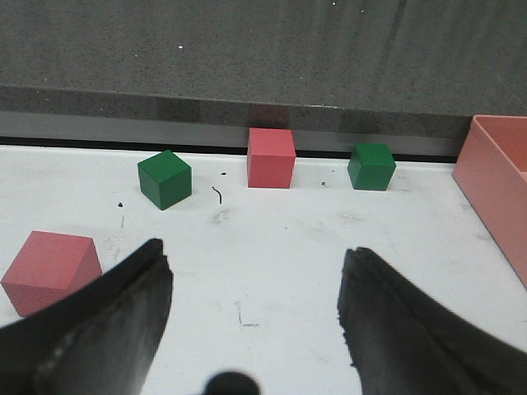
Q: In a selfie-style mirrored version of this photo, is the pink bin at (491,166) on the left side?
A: yes
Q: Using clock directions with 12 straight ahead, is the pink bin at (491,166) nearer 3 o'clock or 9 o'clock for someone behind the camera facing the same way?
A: 3 o'clock
